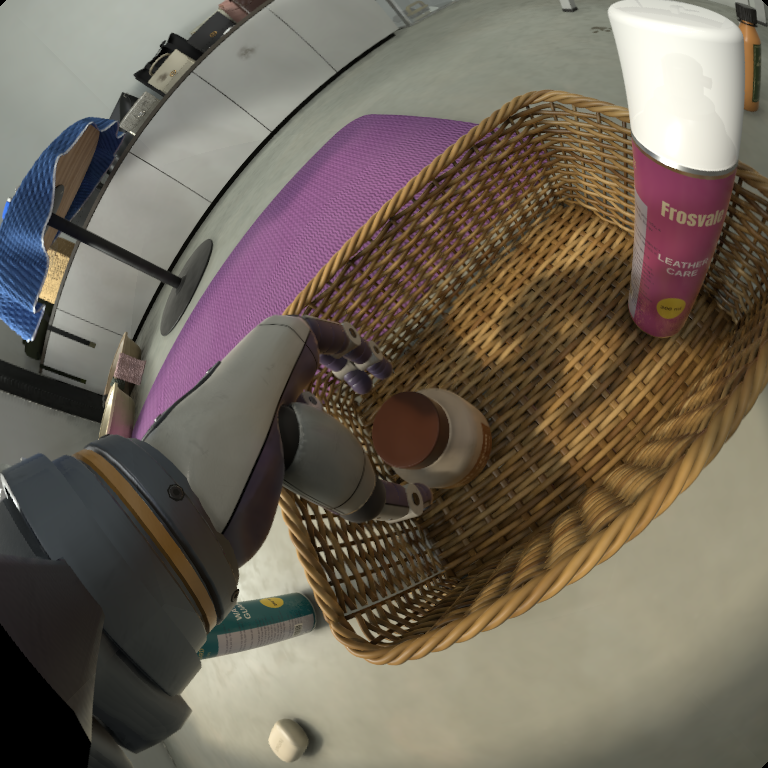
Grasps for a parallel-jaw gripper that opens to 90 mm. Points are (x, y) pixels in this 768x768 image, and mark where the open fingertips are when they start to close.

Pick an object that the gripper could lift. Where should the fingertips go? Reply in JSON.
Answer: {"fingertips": [[276, 713], [312, 761]]}

